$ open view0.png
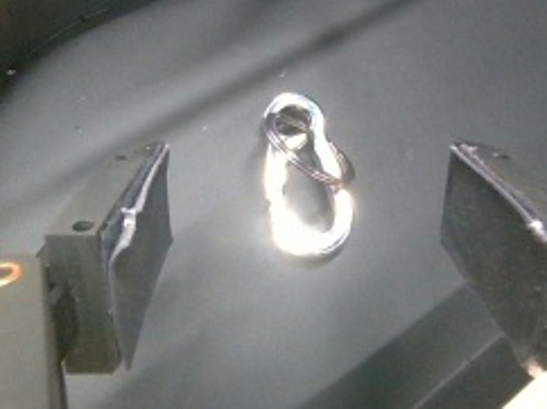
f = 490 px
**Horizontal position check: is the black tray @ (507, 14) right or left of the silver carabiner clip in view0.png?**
right

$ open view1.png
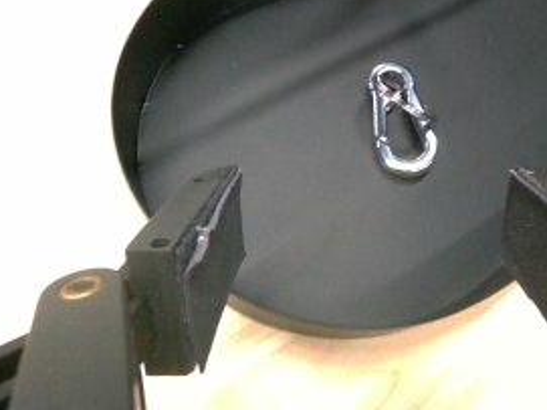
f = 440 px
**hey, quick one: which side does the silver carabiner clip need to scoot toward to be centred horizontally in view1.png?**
left

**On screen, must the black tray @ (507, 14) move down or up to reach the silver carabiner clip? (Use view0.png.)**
down

